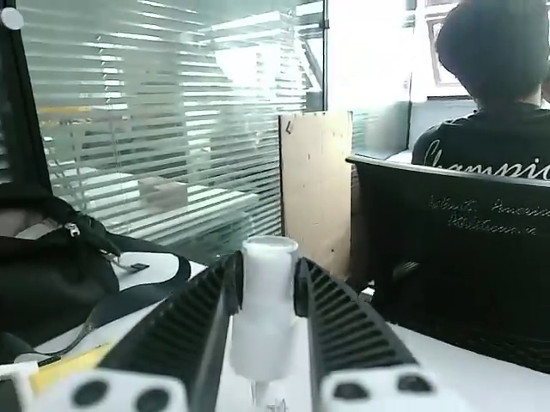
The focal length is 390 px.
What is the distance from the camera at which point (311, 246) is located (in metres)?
1.206

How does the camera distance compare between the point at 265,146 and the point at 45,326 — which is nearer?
the point at 45,326

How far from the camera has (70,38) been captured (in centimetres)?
65.2

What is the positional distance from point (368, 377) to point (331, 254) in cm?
124.6

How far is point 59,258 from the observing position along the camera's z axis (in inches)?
20.71

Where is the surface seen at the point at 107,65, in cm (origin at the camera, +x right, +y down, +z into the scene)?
(-29.5, -24.7, 71.5)

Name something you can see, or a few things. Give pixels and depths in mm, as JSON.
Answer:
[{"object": "dark bag", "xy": [42, 258], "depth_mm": 509}]

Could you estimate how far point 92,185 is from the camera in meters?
0.724

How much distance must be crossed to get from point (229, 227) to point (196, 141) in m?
0.259

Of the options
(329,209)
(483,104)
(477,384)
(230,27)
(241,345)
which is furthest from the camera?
(329,209)

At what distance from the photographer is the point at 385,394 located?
0.242ft

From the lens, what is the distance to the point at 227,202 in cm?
102.3

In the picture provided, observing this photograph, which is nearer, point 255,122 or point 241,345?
point 241,345

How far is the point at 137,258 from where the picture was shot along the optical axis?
736 millimetres

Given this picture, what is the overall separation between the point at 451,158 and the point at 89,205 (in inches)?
25.46

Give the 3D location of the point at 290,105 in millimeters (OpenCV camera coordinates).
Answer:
(60, -286, 1158)

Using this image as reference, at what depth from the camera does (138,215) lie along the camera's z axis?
812mm

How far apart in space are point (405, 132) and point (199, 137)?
3.993ft
